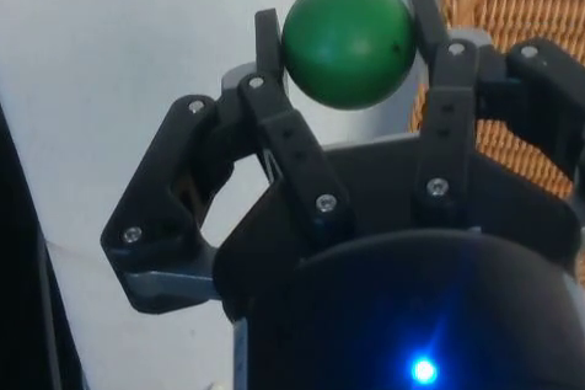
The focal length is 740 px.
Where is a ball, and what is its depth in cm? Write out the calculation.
Pixel: (347, 42)
Endpoints: (283, 43), (414, 43)
Size in the image = 414 - 283 = 131 px
True size ≈ 3.6 cm
Distance from the camera = focal length · true size / size in the image = 740 · 3.6 / 131 = 20.3 cm
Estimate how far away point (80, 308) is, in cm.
71.2
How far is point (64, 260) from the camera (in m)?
0.668
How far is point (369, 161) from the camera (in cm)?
15.3
